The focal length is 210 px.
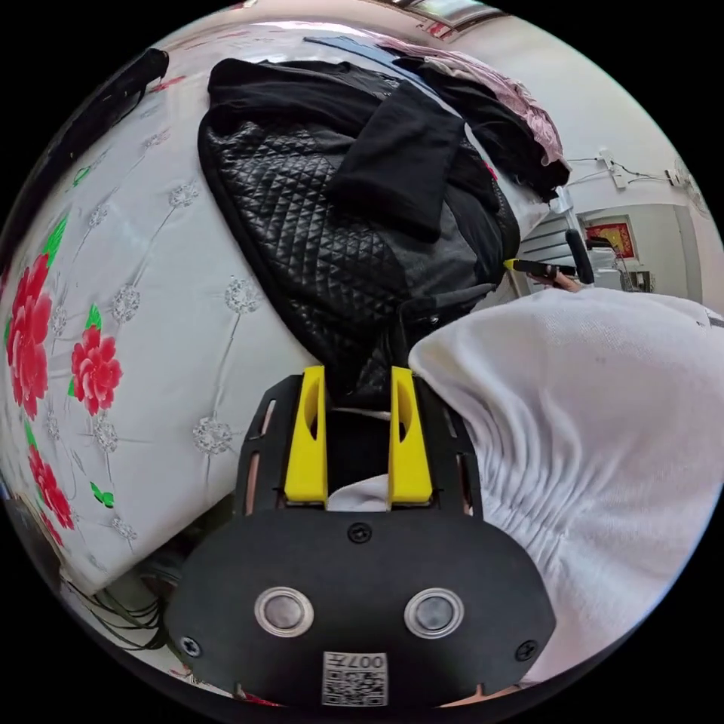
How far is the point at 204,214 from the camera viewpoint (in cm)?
14.3

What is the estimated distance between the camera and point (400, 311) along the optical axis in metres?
0.220

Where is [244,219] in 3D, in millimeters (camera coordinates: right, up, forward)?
(-112, 139, 151)

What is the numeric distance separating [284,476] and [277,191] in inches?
9.48

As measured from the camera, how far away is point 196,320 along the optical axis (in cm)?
15.2

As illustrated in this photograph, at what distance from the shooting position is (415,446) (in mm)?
77

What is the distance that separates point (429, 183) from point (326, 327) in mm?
278

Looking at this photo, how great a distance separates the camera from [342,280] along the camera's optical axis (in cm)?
19.6

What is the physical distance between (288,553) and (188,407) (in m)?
0.178

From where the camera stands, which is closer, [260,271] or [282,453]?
[282,453]

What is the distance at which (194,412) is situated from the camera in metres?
0.153

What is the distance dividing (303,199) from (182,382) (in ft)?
0.697

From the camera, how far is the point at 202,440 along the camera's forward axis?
156 millimetres

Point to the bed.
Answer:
[151, 302]

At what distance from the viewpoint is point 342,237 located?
0.194 metres

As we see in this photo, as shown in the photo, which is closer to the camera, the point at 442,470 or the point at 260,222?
the point at 442,470

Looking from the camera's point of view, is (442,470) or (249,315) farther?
(249,315)

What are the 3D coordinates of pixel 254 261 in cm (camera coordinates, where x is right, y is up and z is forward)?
(-10.2, 9.9, 16.7)
